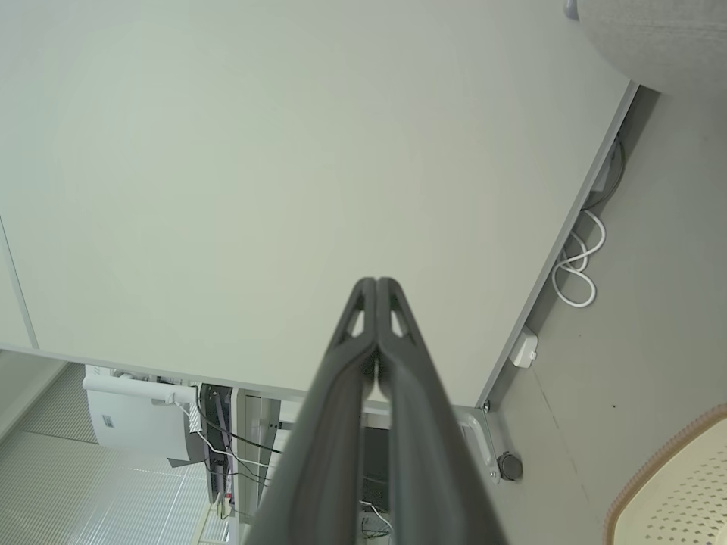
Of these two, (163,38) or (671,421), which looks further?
(163,38)

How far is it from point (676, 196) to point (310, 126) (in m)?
0.633

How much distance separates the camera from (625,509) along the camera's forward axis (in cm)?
40.4

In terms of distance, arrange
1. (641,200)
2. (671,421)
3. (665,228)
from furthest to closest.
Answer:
(641,200) > (665,228) > (671,421)

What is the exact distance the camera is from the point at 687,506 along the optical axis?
1.306ft

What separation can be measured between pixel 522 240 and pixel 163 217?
2.454 ft

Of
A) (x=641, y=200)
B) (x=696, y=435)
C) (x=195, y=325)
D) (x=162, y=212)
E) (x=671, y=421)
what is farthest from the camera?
(x=195, y=325)

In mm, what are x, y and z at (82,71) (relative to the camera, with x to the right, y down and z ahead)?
(-483, -345, 628)

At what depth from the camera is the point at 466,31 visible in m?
0.585

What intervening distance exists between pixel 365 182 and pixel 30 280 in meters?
0.798

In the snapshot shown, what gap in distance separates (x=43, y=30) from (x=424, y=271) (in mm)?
805

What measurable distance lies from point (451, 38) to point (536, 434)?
2.819 ft

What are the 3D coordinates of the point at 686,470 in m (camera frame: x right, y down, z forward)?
(0.348, 0.215, 0.368)

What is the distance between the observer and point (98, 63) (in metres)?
0.621

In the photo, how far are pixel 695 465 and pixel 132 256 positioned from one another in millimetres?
995

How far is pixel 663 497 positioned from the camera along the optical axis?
39.3cm

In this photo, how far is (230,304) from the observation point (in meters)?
0.869

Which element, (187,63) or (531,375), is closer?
(187,63)

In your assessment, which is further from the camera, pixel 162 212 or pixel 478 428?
pixel 478 428

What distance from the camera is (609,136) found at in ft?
2.173

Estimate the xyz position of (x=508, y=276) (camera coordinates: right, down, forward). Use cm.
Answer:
(32.7, 0.9, 82.0)

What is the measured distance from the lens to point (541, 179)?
0.705 m

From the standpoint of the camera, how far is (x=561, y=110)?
64.1cm
